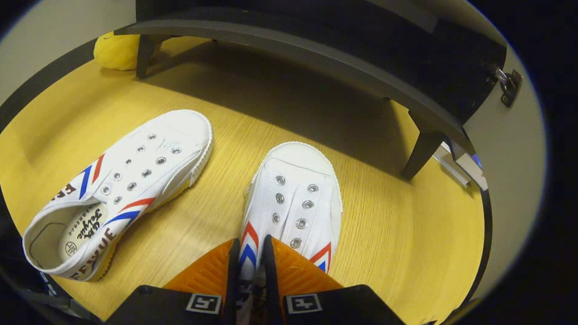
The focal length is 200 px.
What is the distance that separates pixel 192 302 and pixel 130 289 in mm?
107

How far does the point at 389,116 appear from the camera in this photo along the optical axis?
0.345 metres

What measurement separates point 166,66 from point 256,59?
0.173 m

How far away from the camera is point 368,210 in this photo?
202 mm

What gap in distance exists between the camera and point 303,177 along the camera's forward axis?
16.4 cm

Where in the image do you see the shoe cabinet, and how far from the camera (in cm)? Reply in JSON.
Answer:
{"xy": [312, 41], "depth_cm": 15.8}

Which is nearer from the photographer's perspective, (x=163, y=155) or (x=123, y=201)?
(x=123, y=201)

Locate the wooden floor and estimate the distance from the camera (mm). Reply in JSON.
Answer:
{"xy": [397, 243], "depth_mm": 189}

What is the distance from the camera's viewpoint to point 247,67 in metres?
0.298

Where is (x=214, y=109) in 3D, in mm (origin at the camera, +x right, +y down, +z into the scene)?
(-90, -75, 219)

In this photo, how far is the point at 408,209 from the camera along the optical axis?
0.223 metres

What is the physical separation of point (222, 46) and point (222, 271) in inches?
17.53

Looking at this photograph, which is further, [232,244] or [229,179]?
[229,179]

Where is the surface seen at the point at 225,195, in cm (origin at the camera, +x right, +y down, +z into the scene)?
(-5.6, 3.4, 16.4)

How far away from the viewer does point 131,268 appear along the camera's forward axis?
96 mm

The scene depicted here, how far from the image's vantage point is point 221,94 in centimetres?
24.0

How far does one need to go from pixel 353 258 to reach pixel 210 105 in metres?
0.259

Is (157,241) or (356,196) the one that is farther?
(356,196)

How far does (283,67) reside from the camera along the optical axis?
0.333 m
